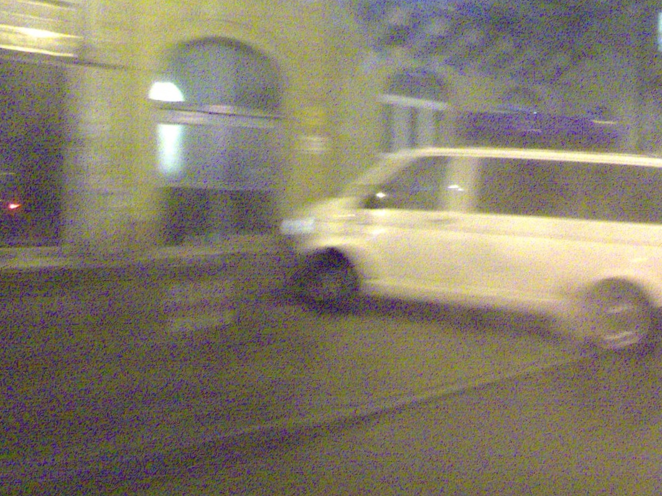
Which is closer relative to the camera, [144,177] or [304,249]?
[304,249]

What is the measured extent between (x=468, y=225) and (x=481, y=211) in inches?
8.1

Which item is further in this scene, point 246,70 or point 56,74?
point 246,70

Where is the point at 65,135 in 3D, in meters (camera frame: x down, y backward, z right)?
(-1.68, -9.91, -4.04)

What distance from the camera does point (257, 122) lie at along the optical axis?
1152cm

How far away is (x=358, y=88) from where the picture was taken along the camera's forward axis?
11.8 metres

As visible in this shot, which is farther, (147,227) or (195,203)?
(195,203)

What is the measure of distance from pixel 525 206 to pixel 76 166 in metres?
6.92

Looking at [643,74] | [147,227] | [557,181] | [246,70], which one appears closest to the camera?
[557,181]

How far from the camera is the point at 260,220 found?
11711mm

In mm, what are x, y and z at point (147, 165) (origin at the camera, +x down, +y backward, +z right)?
(-1305, -10283, -2910)

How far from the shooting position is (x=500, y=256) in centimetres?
618

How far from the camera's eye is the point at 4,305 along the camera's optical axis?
701cm

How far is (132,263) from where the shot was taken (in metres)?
10.0

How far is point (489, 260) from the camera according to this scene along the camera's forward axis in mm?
6229

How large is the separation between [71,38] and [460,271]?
715 centimetres

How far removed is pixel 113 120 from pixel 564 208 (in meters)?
7.11

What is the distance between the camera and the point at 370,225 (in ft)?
22.1

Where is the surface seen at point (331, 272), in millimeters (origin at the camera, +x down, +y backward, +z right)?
(260, -6958, 20)

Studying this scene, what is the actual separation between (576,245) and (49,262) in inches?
256

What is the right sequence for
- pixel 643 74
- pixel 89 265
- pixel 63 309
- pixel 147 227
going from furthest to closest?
1. pixel 643 74
2. pixel 147 227
3. pixel 89 265
4. pixel 63 309

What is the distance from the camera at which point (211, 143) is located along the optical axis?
1111 cm

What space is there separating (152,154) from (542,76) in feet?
31.3
